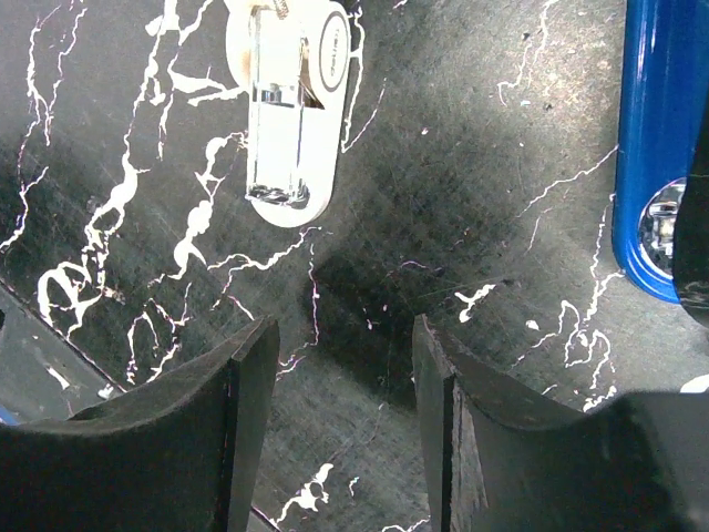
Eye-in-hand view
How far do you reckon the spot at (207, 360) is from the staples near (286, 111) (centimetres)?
about 7.3cm
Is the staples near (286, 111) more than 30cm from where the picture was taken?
no
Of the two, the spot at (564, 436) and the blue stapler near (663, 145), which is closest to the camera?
the spot at (564, 436)
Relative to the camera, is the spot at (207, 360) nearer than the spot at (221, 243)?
yes
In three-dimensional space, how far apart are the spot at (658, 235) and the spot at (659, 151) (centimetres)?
about 2.1cm
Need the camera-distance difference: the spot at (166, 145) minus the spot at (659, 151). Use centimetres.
about 5.5cm
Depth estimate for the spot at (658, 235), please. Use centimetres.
about 12.2cm
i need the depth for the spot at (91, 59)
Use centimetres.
about 17.5cm
